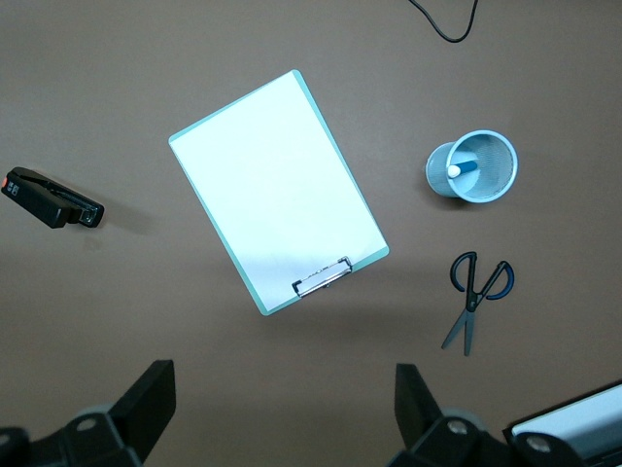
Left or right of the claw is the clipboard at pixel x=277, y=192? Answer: left
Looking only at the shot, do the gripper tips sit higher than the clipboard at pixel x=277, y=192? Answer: no
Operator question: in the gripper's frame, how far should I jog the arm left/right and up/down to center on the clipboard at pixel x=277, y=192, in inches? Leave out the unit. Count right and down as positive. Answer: [-1.6, -3.0]
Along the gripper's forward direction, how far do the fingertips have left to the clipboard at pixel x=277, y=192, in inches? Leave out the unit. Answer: 16.5
